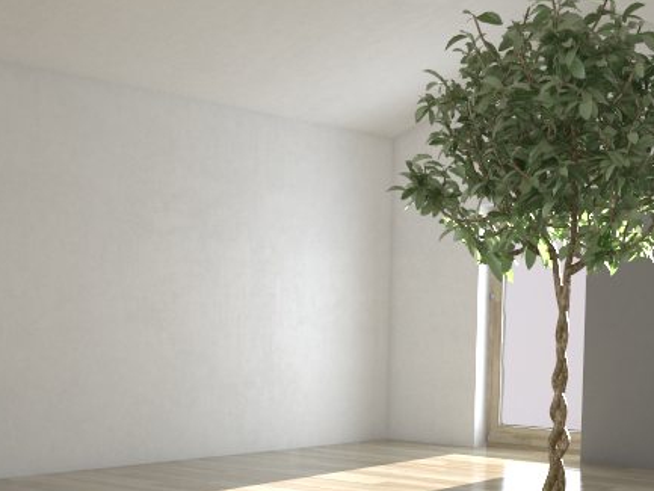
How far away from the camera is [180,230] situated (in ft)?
34.8

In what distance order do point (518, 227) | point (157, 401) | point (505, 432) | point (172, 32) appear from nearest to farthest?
point (518, 227), point (172, 32), point (157, 401), point (505, 432)

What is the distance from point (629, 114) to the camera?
3.08 m

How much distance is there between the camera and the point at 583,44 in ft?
9.67

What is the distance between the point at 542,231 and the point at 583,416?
24.9 ft

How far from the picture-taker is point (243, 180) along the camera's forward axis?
1112 cm

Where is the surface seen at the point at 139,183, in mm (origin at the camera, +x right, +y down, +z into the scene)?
(-1349, -434, 10309)

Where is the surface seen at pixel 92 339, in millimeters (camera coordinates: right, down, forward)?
(-1654, 686, 9949)

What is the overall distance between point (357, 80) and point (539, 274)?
2302 millimetres

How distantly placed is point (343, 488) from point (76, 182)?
2.89 meters

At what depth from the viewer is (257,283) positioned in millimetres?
11209

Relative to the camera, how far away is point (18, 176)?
31.3 feet

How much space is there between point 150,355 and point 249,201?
5.26 feet

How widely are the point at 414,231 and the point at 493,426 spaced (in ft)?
6.31

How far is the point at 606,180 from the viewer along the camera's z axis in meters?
2.93

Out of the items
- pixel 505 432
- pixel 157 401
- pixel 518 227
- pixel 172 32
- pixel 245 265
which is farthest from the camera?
pixel 505 432

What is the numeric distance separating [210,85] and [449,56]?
1.95 metres

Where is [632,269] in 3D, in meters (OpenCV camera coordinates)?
(2.42, 0.17, 10.52)

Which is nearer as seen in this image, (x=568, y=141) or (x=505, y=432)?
(x=568, y=141)

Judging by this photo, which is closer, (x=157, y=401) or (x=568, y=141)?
(x=568, y=141)

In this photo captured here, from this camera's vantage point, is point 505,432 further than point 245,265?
Yes

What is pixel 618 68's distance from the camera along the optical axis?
299 cm

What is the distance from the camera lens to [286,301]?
1146 centimetres
